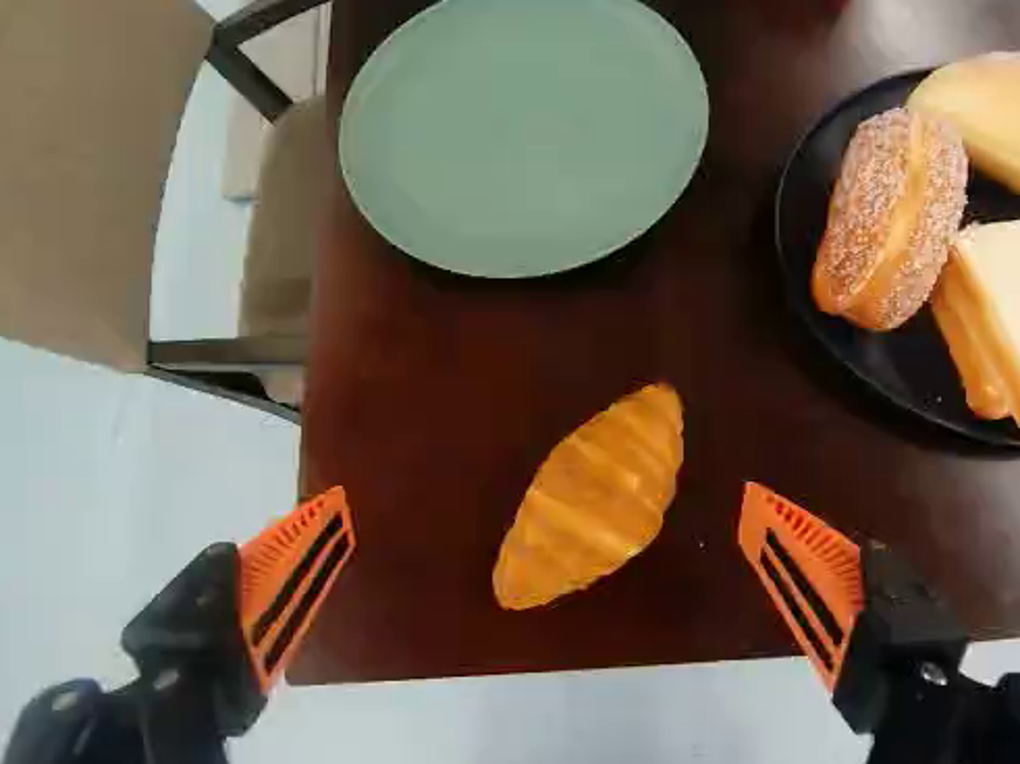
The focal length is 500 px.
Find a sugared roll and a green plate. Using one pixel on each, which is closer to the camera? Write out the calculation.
Sugared roll: at (894, 219), depth: about 25.5 cm
Green plate: at (526, 129), depth: about 35.4 cm
Compare the depths: 25.5 < 35.4
Closer: sugared roll
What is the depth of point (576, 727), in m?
0.887
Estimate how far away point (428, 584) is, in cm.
28.1
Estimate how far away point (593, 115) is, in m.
0.352
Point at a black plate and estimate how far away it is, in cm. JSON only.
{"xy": [900, 380], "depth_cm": 28.6}
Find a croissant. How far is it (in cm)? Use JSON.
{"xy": [588, 495], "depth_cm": 24.3}
